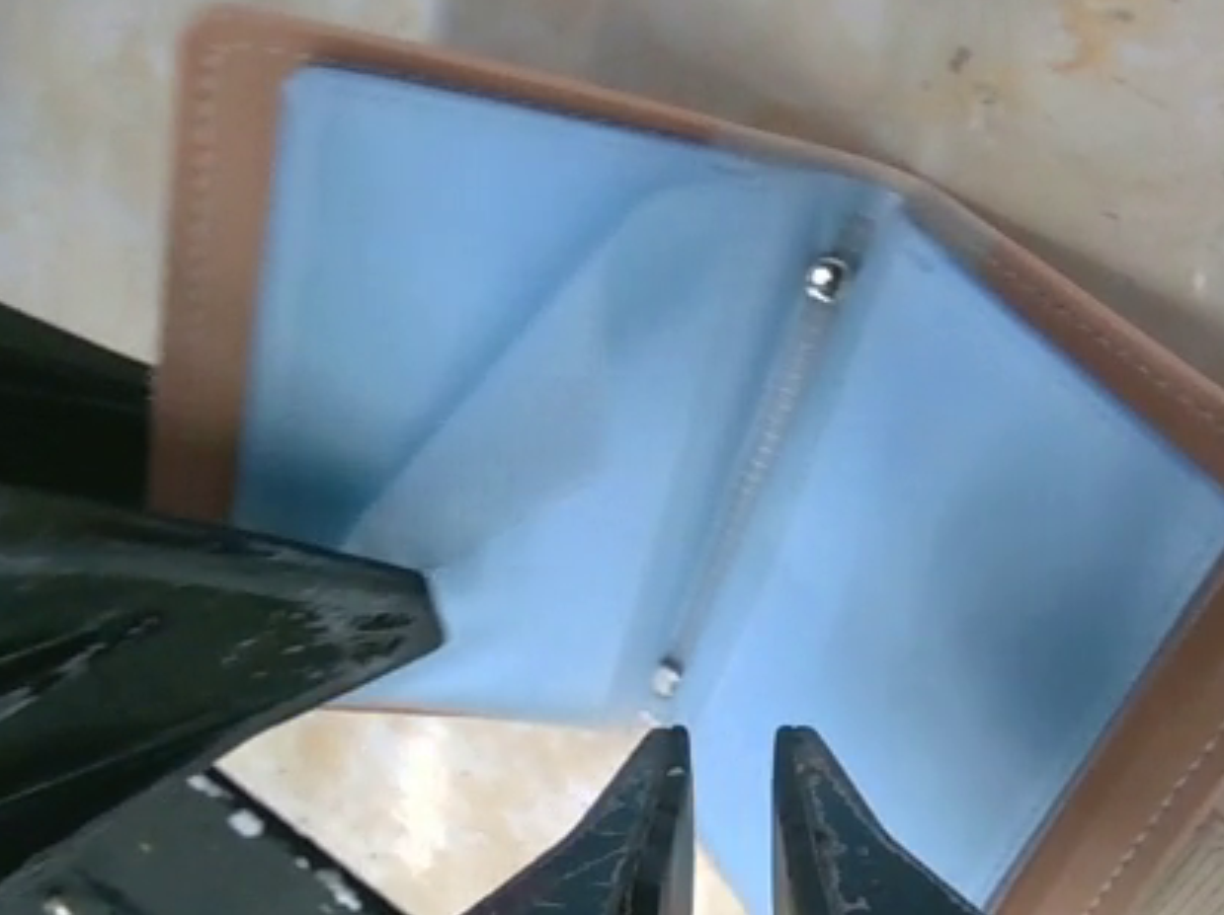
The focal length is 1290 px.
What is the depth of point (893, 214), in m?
0.161
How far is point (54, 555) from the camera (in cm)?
13.8
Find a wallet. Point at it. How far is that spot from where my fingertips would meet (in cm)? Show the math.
Where the fingertips would meet: pixel (734, 751), depth ≈ 14.9 cm
Wallet: pixel (614, 359), depth ≈ 15.8 cm
Ahead = object depth − fingertip depth = 15.8 − 14.9 = 0.9 cm
Right of the fingertips ≈ -1.5 cm
Down from the fingertips ≈ -4.7 cm
Distance = √(ahead² + right² + down²) = √(0.9² + (-1.5)² + (-4.7)²) = 5.0 cm
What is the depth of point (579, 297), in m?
0.152
